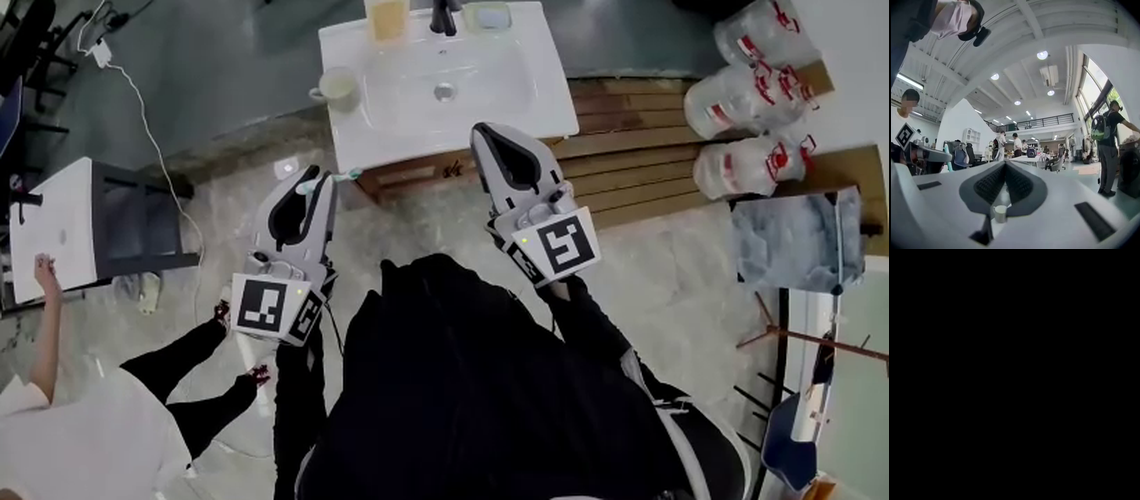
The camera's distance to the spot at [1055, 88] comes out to 5.0m.
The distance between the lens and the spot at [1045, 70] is 3.8m.
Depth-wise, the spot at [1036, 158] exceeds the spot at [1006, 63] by 0.7m.
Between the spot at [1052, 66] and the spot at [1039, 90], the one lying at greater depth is the spot at [1039, 90].
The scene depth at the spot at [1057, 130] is 5.7m.
